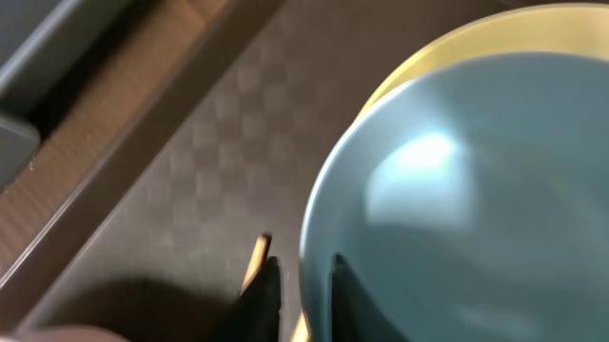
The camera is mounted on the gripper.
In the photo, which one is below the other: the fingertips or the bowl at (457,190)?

In the photo, the fingertips are below the bowl at (457,190).

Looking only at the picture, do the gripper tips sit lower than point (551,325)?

No.

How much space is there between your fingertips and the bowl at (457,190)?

I'd put it at 71 mm.

